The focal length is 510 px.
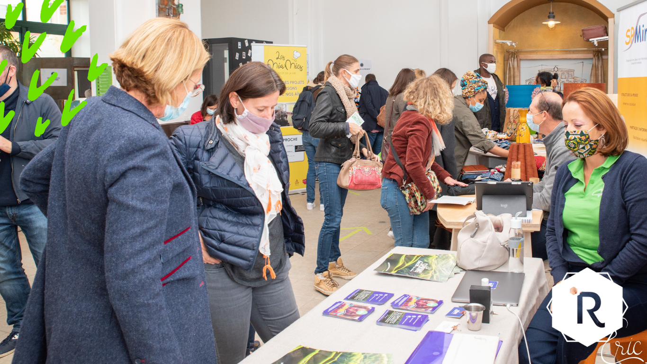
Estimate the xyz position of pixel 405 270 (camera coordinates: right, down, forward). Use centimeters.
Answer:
(36, 38, 221)

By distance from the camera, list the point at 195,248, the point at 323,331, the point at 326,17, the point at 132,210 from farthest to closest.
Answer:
the point at 326,17
the point at 323,331
the point at 195,248
the point at 132,210

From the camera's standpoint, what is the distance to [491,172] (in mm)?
4543

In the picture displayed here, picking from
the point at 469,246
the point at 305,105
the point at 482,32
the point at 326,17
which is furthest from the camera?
the point at 326,17

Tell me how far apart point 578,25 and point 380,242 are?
6.05m

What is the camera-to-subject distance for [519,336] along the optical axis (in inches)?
70.9

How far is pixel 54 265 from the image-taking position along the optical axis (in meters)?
1.17

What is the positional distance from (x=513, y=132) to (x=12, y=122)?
490 cm

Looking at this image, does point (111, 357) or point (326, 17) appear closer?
point (111, 357)

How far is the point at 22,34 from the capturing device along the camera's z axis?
26.4 ft

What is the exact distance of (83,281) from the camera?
3.79 ft

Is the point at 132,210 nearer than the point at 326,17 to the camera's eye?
Yes

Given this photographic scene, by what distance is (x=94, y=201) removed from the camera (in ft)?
3.67

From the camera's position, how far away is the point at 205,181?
185 centimetres

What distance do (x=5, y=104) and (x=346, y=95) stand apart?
214 centimetres

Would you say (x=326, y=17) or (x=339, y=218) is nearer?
(x=339, y=218)

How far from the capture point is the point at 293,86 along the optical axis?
24.9ft

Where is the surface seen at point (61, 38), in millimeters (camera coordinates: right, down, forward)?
(-4430, -2433, 8625)

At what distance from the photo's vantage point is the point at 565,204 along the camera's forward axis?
2238 mm

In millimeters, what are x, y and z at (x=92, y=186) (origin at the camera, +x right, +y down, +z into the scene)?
(-502, 9, 1105)

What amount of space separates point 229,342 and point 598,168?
65.9 inches

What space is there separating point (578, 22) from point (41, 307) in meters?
9.51

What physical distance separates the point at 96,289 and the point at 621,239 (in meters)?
1.95
